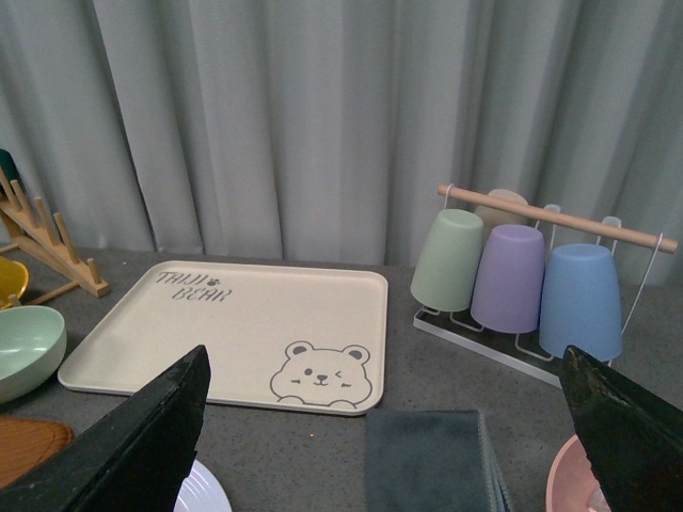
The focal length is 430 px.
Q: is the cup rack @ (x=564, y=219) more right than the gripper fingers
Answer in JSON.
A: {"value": true}
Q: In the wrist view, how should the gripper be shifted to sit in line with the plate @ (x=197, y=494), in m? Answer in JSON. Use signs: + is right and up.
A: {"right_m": -0.125, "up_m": -0.263}
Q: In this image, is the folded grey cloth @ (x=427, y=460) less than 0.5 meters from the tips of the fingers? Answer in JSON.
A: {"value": true}
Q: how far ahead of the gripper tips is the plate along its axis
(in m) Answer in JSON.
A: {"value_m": 0.124}
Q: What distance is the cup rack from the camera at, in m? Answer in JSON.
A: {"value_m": 0.458}
